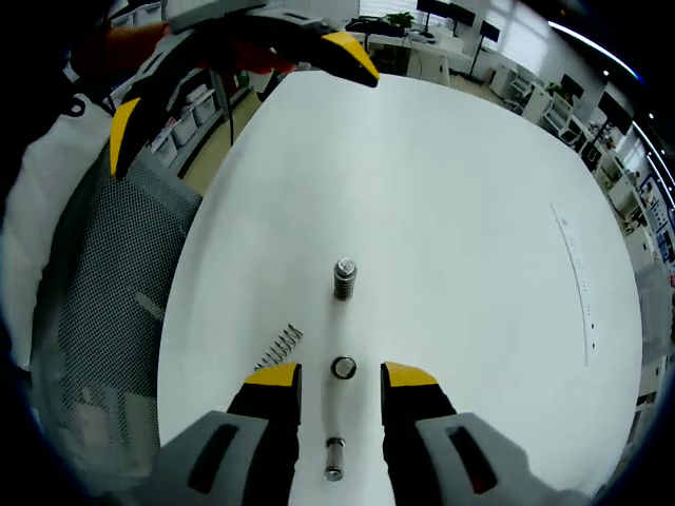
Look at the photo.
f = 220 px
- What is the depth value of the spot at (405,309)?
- Looks like 7.6 inches.
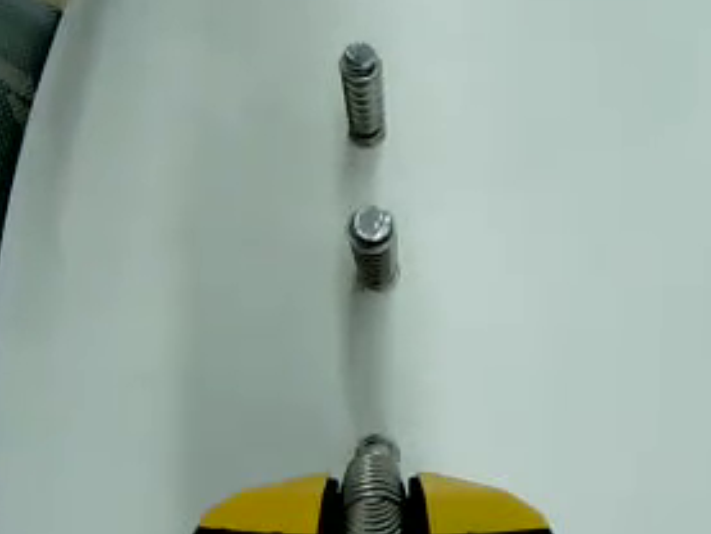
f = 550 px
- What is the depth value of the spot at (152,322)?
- Looks like 8.8 inches.
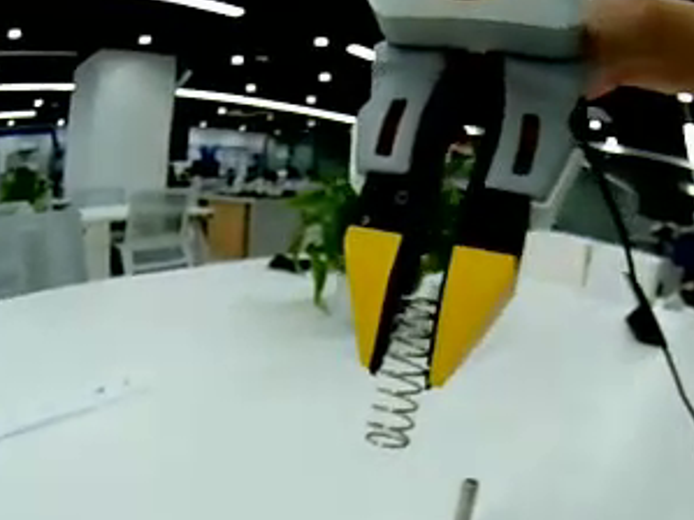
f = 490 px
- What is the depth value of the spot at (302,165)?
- Looks like 249.5 inches.
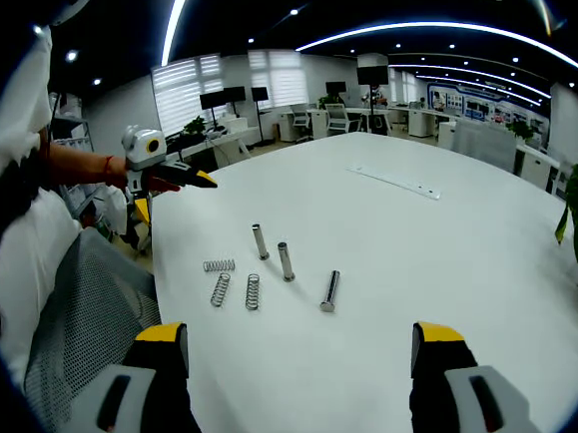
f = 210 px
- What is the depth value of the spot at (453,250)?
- Looks like 10.2 inches.
